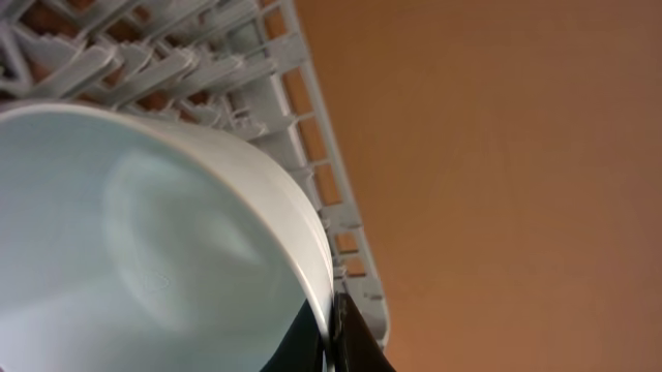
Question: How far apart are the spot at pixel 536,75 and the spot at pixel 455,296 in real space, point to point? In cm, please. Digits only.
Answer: 30.2

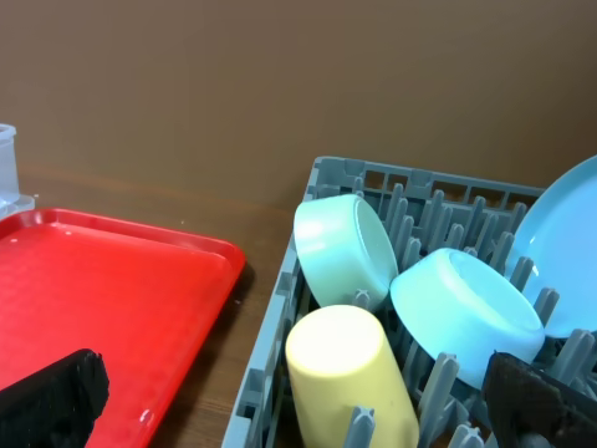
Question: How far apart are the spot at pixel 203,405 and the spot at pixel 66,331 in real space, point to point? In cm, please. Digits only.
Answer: 14.3

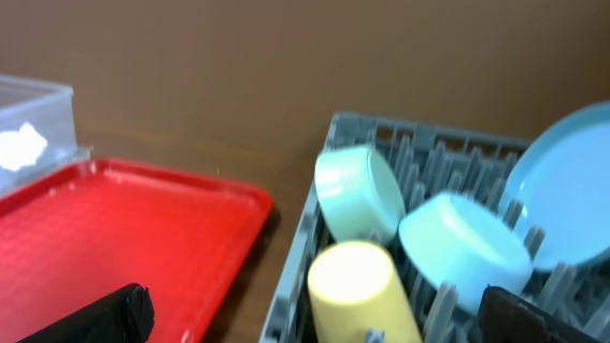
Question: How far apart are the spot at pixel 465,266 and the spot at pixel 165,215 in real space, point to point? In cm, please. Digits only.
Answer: 34.2

